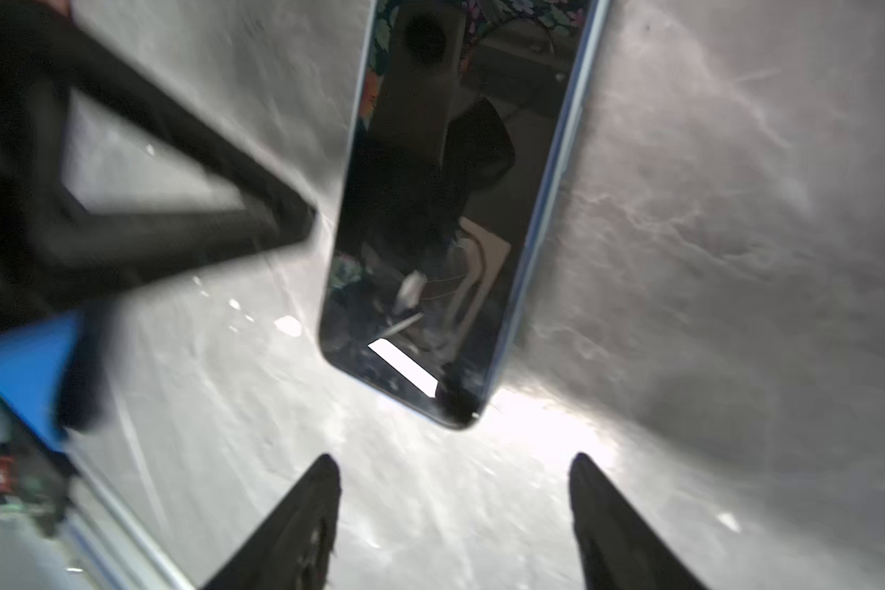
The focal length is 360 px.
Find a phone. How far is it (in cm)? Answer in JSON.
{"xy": [484, 37], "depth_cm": 10.3}
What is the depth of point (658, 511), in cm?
11.6
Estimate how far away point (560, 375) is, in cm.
12.2
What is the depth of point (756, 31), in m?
0.092
